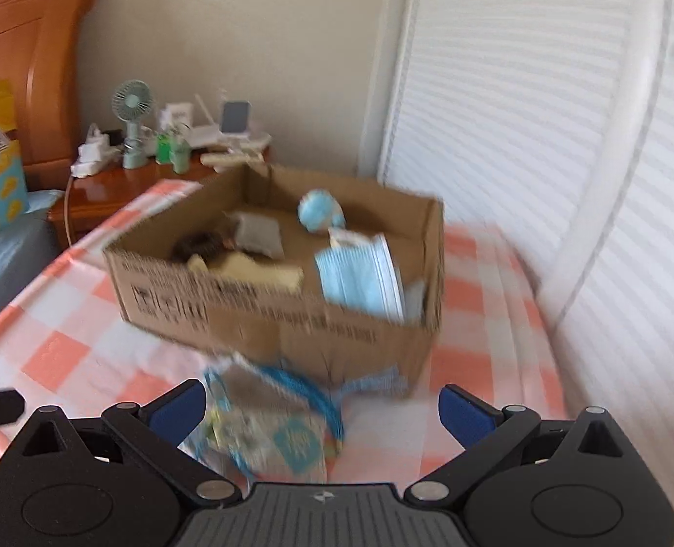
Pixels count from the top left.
Q: Where along the depth axis is point (195, 386), counting from the camera?
(1) 28 millimeters
(2) 57 millimeters
(3) 116 millimeters
A: (3)
Q: Say the depth of point (430, 198).
(1) 414 millimeters
(2) 238 millimeters
A: (1)
Q: Can you tell if point (294, 438) is closer to the camera than point (553, 279)?
(1) No
(2) Yes
A: (2)
